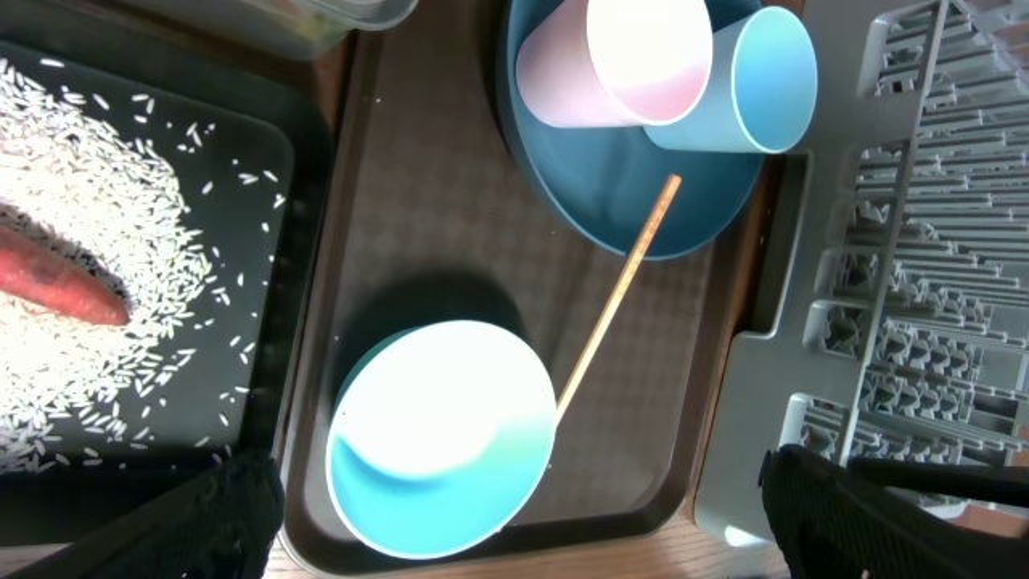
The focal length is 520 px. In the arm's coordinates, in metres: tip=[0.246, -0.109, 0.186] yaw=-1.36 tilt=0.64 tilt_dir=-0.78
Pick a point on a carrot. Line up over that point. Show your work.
Carrot: pixel (44, 279)
Where the gripper would land: (314, 319)
Gap right in the picture ≈ -0.095 m
Gap up in the picture ≈ 0.024 m
Picture right, in the arm's axes = (cos(yaw), sin(yaw)) = (cos(-1.36), sin(-1.36)) = (0.209, -0.978)
Picture up, in the arm's axes = (-sin(yaw), cos(yaw)) = (0.978, 0.209)
Move = gap right × picture right + gap up × picture up = -0.095 × (0.209, -0.978) + 0.024 × (0.978, 0.209) = (0.004, 0.098) m
New position = tip + move = (0.246, -0.109) + (0.004, 0.098) = (0.250, -0.011) m
Length of the move = √(0.004² + 0.098²) = 0.098 m
Lined up already (within 0.02 m)? 0.098 ≥ 0.02, so no
